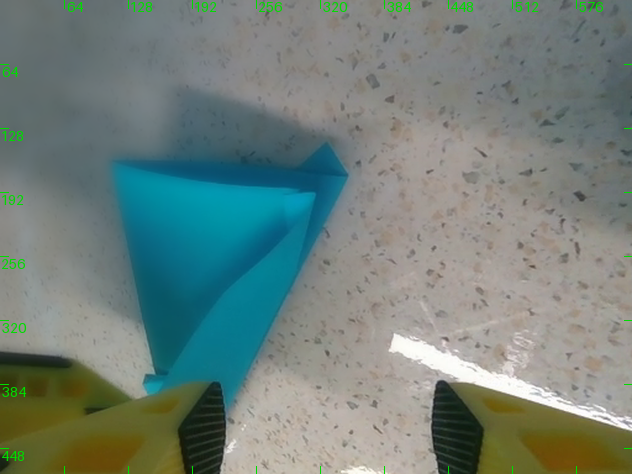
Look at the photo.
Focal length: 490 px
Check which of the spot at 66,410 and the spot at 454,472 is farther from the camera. spot at 66,410
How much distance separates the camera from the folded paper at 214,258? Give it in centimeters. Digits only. 16.1
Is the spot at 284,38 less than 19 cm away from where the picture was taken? yes
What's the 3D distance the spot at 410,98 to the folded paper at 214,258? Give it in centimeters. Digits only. 8.0
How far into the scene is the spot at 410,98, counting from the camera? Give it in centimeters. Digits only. 13.6
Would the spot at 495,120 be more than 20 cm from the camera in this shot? no
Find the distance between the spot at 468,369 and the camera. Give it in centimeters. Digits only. 14.8
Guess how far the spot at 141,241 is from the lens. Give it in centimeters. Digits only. 17.3
